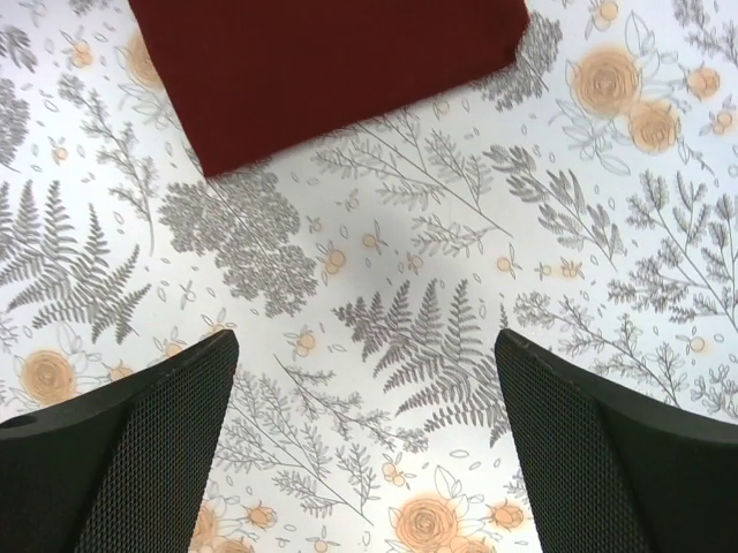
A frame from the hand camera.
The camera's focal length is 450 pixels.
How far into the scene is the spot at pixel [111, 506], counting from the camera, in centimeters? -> 7.8 centimeters
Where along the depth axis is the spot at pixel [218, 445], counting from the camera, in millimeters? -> 319 millimeters
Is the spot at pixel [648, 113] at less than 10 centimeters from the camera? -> no
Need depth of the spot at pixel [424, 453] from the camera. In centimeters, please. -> 30.9 centimeters
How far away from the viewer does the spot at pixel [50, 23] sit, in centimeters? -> 29.8 centimeters
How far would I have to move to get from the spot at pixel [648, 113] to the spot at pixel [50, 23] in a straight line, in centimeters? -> 39.1 centimeters
